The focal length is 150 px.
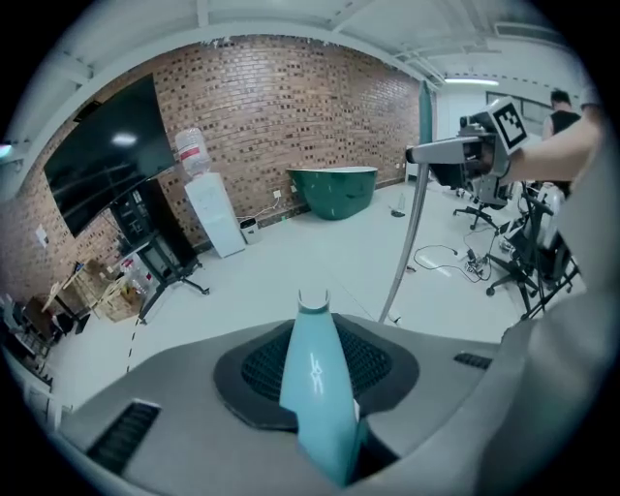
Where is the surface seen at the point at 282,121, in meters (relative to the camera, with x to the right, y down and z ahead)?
(-0.339, -1.417, 1.344)

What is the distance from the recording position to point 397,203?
6.350 ft

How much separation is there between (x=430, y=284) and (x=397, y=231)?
70.7 cm

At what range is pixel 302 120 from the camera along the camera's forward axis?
4.696 ft

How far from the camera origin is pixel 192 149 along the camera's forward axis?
2.850 feet

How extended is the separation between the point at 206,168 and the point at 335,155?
161.8 cm

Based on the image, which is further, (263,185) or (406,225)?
(263,185)

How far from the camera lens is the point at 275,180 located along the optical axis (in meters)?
1.668

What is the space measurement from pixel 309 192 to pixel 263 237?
74.3 centimetres

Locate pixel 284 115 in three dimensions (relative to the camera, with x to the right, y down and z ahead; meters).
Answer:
(-0.318, -1.483, 1.317)

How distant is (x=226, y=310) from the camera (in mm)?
912

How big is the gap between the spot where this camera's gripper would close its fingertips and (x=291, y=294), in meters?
0.930

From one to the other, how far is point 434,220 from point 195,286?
8.500ft

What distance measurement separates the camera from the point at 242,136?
4.090 feet

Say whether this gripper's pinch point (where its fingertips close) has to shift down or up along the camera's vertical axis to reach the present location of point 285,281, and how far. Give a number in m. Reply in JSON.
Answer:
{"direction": "down", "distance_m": 0.218}

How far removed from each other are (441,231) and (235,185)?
2339 mm

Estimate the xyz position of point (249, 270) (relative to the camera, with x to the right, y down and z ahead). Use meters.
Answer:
(-0.558, 0.222, 1.228)

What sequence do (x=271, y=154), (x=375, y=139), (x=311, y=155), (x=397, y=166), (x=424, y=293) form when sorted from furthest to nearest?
(x=397, y=166) → (x=375, y=139) → (x=311, y=155) → (x=271, y=154) → (x=424, y=293)

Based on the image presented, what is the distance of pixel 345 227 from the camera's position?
5.218 ft

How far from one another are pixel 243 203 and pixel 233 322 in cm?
131.3

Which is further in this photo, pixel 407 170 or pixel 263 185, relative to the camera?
pixel 407 170

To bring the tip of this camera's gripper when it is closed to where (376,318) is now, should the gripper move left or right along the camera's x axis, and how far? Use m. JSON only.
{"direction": "right", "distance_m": 0.361}

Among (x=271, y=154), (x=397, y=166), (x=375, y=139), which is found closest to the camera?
(x=271, y=154)

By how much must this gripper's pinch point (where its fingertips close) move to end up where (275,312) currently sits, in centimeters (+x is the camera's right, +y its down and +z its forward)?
(-24.4, 37.5, 76.5)

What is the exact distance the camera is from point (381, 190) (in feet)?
8.173

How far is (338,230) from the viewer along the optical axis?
5.122 ft

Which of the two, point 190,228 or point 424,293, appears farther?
point 190,228
